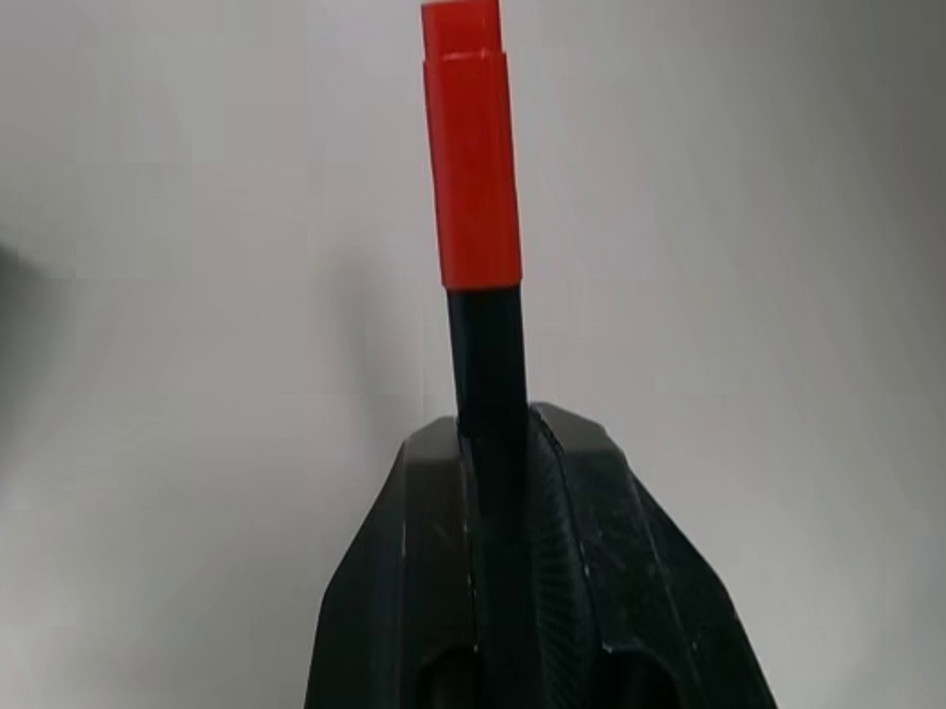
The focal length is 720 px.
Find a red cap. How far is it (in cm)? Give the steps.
Pixel: (465, 67)
Edge pixels: (460, 0), (482, 289)
Span in the image = sqrt((482 - 460)^2 + (289 - 0)^2) = 290 px
Physical span: about 3.2 cm
Distance = focal length * physical span / span in the image = 720 * 3.2 / 290 = 7.9 cm
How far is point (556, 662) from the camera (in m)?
0.065
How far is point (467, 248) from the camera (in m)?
0.084
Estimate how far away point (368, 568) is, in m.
0.067
